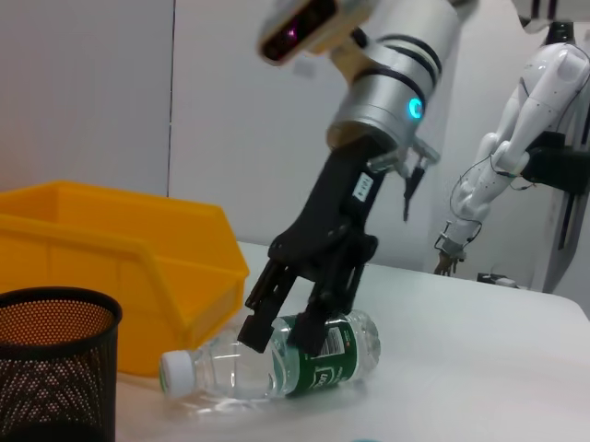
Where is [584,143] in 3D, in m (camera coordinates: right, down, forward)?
(0.960, -0.262, 1.847)

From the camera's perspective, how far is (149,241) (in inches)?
22.06

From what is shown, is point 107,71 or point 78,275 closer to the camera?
point 78,275

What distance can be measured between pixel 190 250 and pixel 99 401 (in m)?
0.24

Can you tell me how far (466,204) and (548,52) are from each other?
0.55 metres

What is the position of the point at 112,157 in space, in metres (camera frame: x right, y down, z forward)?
(-0.222, -0.084, 0.711)

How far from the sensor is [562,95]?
1.74 meters

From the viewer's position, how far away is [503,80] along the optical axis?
2.32 meters

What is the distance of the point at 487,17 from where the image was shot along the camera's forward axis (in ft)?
7.54

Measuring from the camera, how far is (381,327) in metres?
0.59

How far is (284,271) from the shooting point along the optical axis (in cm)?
39.2

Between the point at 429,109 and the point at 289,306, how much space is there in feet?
1.12

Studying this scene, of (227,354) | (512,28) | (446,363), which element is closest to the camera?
(227,354)

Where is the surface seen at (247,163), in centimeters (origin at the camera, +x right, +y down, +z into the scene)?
(-6.2, -9.0, 83.6)

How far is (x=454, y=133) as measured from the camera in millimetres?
2419

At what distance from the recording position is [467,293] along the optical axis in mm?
720

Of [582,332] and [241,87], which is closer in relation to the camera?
[582,332]

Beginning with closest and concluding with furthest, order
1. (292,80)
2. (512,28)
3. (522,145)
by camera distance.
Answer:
1. (292,80)
2. (522,145)
3. (512,28)

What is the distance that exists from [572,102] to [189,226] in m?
1.67

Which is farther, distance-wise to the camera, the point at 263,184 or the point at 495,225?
the point at 495,225

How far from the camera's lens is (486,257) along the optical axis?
93.25 inches

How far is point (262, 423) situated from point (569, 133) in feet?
5.90

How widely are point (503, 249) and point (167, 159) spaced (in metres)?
1.85
